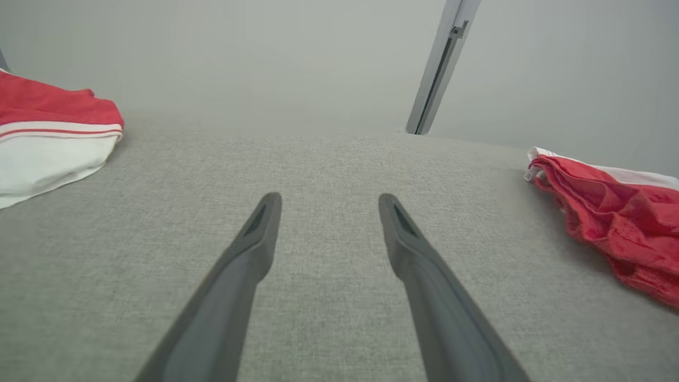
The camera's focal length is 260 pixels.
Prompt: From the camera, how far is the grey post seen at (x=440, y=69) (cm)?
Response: 61.0 centimetres

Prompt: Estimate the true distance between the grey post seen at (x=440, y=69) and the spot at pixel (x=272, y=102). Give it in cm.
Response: 41.1 centimetres

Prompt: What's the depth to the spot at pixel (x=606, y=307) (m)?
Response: 0.164 metres

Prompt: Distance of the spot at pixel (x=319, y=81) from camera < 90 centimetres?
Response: Yes

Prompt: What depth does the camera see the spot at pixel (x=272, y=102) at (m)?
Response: 0.633 metres

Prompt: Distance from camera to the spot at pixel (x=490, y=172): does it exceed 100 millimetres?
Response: Yes

